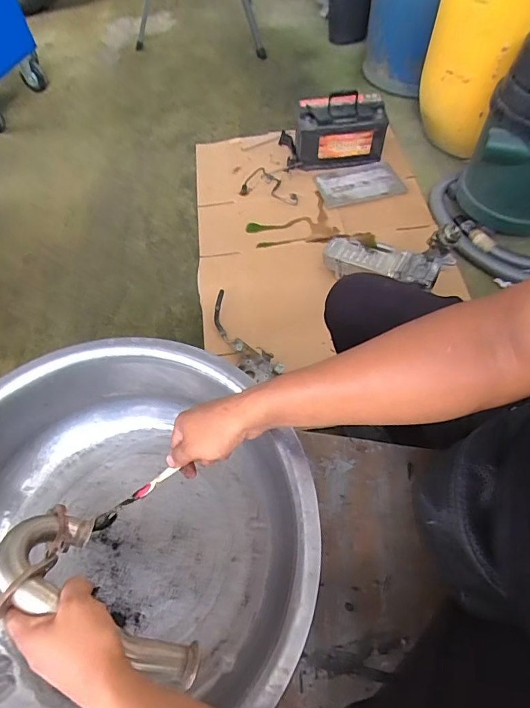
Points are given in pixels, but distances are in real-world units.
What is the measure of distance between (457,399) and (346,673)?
1.209 ft

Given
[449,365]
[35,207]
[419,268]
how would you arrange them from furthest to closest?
[35,207]
[419,268]
[449,365]

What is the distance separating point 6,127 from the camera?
185.6cm

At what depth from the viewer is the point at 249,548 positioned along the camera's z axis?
560 millimetres

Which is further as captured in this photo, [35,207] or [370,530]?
[35,207]

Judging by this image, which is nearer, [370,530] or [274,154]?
[370,530]

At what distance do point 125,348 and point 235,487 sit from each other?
0.258 m

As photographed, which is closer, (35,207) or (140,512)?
(140,512)

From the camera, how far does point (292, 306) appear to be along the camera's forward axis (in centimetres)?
121.3

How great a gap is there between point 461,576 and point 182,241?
4.277ft

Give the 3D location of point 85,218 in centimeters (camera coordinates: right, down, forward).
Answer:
(-65.9, -49.2, 153.8)

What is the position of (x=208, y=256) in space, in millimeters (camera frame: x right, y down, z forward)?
(-191, -324, 1405)

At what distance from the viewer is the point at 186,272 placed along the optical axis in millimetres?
1382

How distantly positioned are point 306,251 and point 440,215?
0.479 metres

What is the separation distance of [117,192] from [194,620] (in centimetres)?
153.0

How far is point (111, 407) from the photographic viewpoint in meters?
0.642

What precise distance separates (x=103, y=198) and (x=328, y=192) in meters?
0.840

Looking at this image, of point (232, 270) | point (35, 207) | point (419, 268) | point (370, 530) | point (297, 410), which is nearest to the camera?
point (297, 410)

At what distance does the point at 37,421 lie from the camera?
0.599 meters

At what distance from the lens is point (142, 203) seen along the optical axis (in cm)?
153.8

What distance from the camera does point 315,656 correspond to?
49.4 centimetres

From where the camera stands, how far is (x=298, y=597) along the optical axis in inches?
16.02

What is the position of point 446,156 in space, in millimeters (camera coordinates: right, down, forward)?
(704, -766, 1702)
